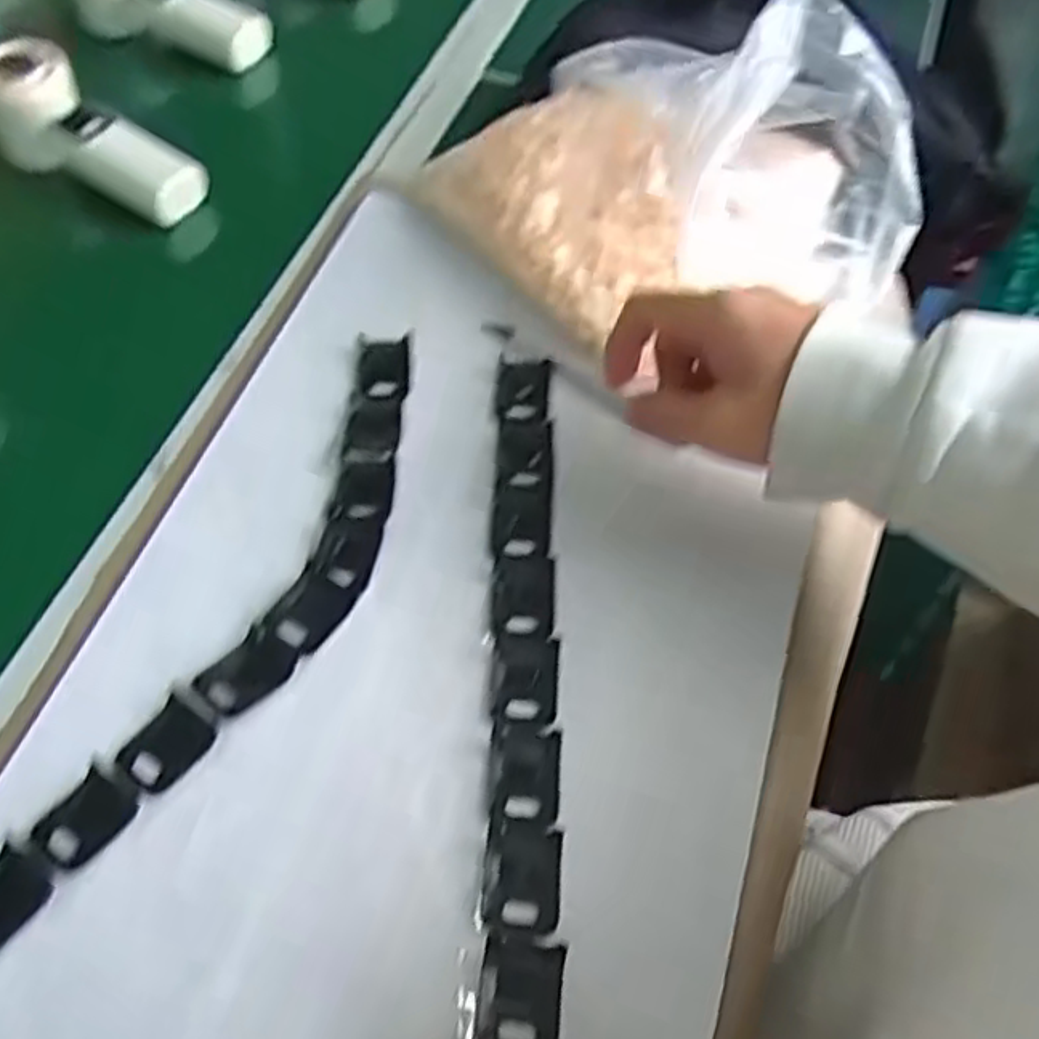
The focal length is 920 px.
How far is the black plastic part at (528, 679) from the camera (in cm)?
39.4
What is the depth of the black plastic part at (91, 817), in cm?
36.8
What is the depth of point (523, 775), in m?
0.368
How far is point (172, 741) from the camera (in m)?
0.382
